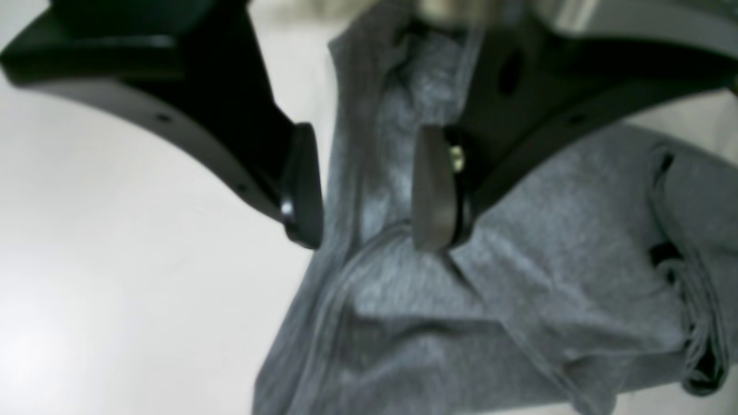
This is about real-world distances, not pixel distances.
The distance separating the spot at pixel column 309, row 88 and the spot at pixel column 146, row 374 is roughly 146 mm.
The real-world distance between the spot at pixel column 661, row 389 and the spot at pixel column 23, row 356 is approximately 384 mm.
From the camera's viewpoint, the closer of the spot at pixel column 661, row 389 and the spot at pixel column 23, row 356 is the spot at pixel column 23, row 356.
